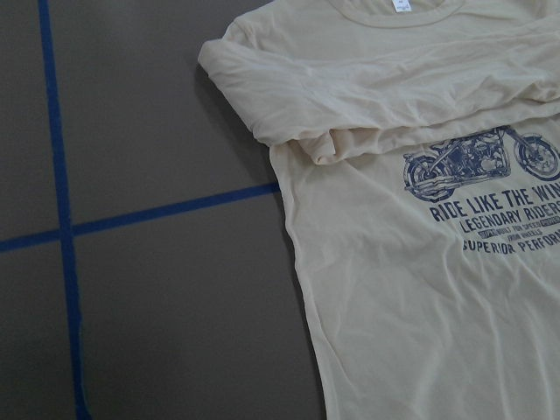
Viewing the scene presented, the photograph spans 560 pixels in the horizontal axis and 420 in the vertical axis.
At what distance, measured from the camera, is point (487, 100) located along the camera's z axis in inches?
16.70

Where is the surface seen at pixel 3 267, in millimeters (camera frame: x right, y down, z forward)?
(-216, 43, 316)

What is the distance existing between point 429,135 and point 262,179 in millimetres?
172

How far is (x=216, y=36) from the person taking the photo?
434 mm

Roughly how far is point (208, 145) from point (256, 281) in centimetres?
13.5

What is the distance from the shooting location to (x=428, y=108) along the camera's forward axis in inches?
16.24

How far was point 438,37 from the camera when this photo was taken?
0.463 meters

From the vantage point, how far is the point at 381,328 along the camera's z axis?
32.5 cm

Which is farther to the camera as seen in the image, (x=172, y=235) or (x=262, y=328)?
(x=172, y=235)

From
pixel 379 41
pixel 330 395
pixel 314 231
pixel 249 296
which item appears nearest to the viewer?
pixel 330 395

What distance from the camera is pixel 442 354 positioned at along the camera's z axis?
32.1cm

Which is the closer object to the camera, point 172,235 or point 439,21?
point 172,235

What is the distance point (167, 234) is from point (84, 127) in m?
0.133

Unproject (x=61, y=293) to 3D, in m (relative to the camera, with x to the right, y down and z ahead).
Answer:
(-0.168, 0.062, 0.312)

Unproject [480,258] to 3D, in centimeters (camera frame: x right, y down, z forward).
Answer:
(17.3, 4.0, 35.1)

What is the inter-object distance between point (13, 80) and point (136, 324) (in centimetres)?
26.6

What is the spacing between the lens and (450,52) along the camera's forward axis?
1.481ft

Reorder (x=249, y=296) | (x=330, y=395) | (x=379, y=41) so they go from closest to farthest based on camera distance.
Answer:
1. (x=330, y=395)
2. (x=249, y=296)
3. (x=379, y=41)

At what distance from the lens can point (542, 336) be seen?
331 millimetres

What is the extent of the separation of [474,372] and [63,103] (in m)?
0.427

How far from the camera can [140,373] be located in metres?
0.295

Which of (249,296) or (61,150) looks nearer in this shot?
(249,296)

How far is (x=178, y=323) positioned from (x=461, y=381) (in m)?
0.223
